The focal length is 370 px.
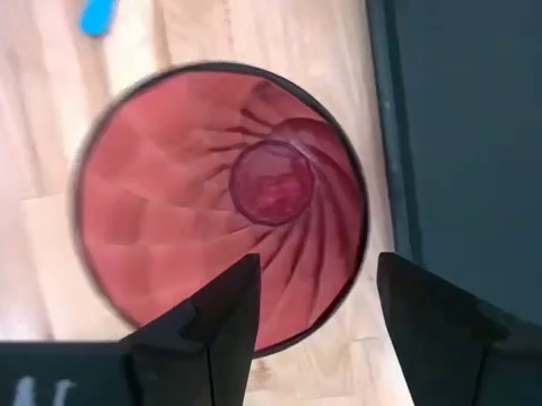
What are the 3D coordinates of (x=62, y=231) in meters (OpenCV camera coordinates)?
(-0.160, 0.022, 0.283)

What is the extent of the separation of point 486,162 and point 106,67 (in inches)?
10.64

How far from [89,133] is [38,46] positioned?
2.81 inches

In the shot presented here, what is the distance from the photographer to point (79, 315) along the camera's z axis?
0.955ft

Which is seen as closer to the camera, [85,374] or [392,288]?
[85,374]

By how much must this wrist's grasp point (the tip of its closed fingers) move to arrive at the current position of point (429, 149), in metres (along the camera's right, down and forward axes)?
(0.092, -0.055, 0.131)

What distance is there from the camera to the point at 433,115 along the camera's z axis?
0.236 meters

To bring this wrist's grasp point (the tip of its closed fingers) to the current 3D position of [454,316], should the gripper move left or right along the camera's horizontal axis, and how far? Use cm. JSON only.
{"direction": "right", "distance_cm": 1.9}

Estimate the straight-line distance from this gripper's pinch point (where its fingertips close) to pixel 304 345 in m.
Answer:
0.185

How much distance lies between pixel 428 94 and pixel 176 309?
225 mm

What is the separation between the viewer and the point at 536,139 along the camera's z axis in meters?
0.230

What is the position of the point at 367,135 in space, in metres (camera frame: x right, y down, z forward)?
(0.065, -0.045, 0.244)

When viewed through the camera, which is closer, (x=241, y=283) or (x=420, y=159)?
(x=241, y=283)

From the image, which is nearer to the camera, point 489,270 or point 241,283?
point 241,283

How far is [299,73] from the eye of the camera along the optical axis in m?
0.245

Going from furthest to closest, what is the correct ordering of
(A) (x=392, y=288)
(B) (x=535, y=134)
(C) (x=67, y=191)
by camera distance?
(C) (x=67, y=191) → (B) (x=535, y=134) → (A) (x=392, y=288)

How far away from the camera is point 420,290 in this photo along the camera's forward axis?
7.7cm

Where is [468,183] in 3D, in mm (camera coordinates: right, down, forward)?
(132, -13, 239)

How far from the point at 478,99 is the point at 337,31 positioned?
10.3 cm

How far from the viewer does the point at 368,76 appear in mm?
239

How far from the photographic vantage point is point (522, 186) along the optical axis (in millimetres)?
235

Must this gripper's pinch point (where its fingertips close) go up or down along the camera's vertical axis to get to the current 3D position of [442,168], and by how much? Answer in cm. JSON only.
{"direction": "up", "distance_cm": 4.2}

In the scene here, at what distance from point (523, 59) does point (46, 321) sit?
0.396 metres

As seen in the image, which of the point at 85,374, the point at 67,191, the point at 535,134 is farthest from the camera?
the point at 67,191

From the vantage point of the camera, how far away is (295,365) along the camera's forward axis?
0.274m

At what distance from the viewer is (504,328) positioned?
60 mm

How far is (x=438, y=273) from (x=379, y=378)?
3.58 inches
